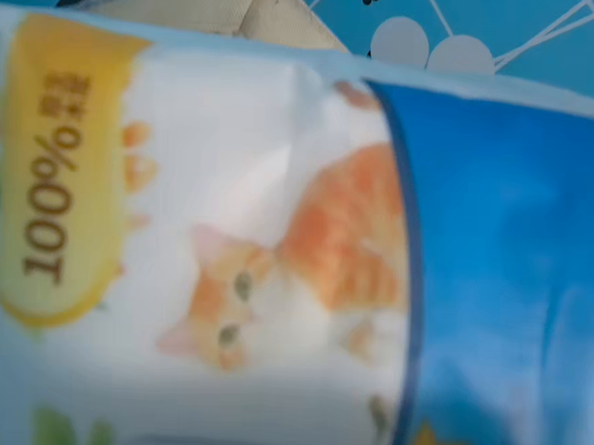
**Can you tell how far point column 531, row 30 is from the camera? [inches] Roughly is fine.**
19 inches

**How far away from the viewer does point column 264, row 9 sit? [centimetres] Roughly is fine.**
19 centimetres

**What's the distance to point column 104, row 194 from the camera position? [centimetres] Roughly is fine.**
5 centimetres

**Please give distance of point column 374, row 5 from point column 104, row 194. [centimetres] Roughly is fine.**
60 centimetres

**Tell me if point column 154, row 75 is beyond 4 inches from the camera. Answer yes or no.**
no

